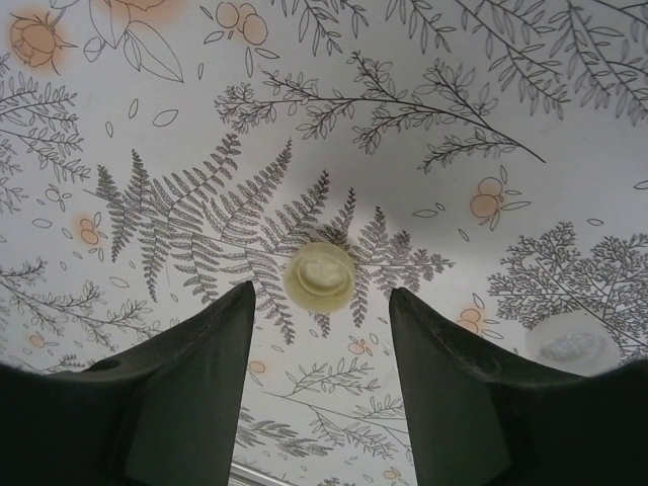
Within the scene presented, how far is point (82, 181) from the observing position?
0.582 ft

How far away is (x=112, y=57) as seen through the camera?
0.491 feet

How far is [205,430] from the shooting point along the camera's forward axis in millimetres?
89

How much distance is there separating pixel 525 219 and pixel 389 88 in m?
0.072

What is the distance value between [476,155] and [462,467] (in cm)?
10.6

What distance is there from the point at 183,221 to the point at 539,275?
15.4 centimetres

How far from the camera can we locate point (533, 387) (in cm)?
4.7

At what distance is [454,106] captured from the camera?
138 mm

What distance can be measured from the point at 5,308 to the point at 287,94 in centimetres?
20.8

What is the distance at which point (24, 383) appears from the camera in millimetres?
40

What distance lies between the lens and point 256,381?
219mm

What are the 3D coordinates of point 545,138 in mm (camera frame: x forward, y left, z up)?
(138, -77, 36)

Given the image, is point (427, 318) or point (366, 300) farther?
point (366, 300)

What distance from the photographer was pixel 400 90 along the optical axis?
13.9 centimetres

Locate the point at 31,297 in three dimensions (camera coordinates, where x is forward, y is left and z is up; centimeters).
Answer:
(21.7, 16.2, -3.1)

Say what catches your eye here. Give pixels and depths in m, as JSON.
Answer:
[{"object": "bench", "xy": [527, 101], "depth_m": 0.134}, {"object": "pale cap", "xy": [319, 275], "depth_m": 0.171}]

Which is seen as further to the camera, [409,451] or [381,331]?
[409,451]

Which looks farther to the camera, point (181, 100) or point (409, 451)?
point (409, 451)
